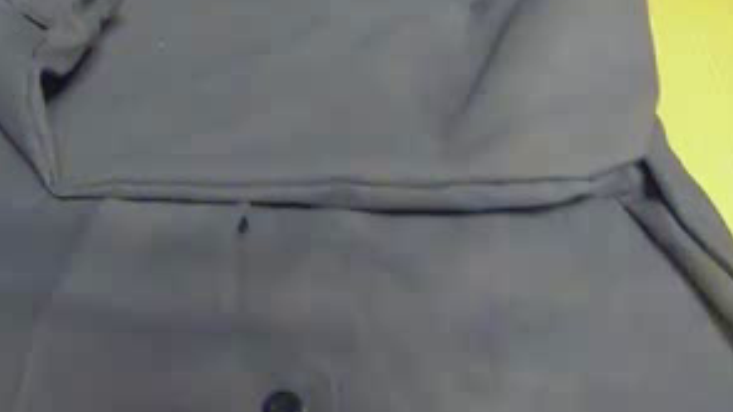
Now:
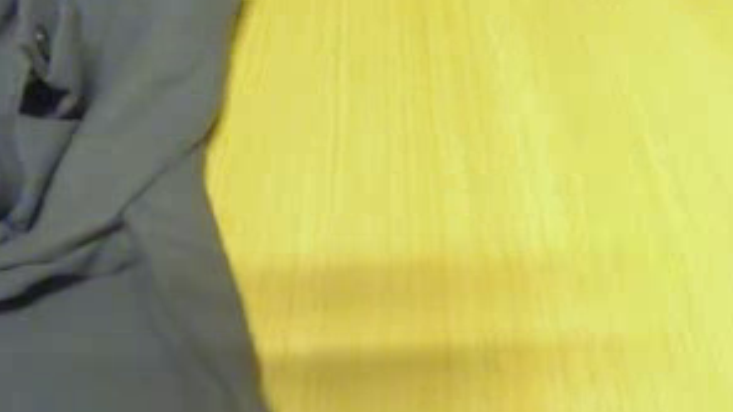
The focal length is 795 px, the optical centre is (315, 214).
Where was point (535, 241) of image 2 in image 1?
out of view
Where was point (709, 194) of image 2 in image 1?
out of view
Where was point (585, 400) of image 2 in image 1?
out of view
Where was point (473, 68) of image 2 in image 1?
out of view
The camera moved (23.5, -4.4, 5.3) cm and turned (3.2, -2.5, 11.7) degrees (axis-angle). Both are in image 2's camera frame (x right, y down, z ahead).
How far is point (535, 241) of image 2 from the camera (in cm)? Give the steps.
In image 1: out of view, so can't triangulate
Estimated depth ≈ 29.3 cm
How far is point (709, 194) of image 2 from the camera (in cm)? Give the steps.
In image 1: out of view, so can't triangulate
Estimated depth ≈ 29.9 cm
